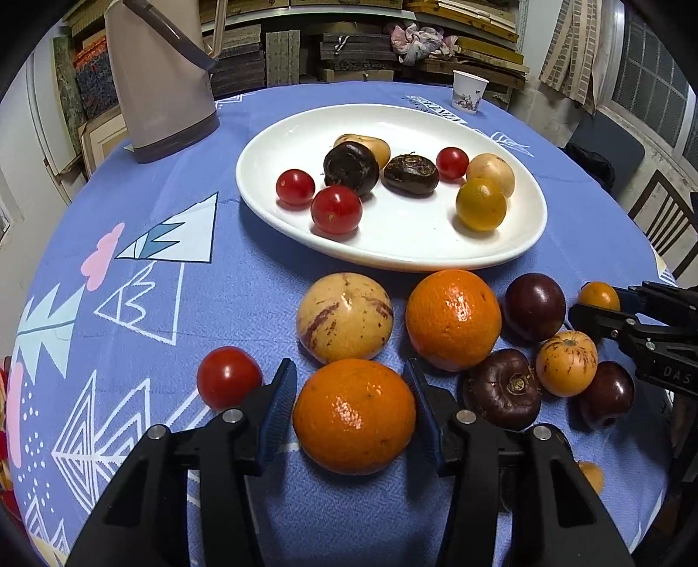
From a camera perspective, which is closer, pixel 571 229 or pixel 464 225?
pixel 464 225

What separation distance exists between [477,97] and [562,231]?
0.369 metres

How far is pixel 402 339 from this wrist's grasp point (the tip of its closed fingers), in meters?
0.031

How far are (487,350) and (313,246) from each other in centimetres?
9.5

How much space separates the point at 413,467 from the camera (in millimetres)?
101

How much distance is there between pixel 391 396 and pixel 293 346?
6.5 centimetres

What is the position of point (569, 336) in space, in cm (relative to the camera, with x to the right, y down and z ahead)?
(12.1, 2.2, 11.1)

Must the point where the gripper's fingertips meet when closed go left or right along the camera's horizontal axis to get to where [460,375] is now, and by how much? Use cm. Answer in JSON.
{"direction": "right", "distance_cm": 5.7}

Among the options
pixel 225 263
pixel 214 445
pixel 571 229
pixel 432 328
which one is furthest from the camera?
pixel 571 229

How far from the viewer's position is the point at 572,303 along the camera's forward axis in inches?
6.02

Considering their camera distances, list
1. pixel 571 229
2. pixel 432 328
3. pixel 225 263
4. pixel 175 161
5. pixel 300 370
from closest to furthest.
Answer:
pixel 432 328
pixel 300 370
pixel 225 263
pixel 571 229
pixel 175 161

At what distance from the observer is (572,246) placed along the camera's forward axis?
0.191 metres

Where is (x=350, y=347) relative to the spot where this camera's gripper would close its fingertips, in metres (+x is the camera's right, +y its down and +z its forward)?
(0.000, -0.014, -0.022)

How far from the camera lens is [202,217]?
0.194 m

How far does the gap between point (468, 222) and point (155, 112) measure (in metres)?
0.415

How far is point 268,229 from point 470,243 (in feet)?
0.473

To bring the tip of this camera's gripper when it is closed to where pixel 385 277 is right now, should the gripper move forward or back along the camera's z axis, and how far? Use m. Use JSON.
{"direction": "forward", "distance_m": 0.031}

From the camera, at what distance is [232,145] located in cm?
27.7

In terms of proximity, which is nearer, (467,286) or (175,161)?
(467,286)

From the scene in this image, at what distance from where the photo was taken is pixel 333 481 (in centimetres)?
9.7

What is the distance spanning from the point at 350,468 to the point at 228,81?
4.762 feet

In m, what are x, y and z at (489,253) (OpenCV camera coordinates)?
(0.092, -0.029, 0.159)

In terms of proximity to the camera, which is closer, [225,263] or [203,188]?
[225,263]

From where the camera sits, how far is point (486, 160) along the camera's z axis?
17.7 centimetres

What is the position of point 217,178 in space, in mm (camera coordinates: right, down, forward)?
(-135, -121, 230)

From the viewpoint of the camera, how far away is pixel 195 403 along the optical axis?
113mm

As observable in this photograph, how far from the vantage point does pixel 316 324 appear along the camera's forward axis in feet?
0.362
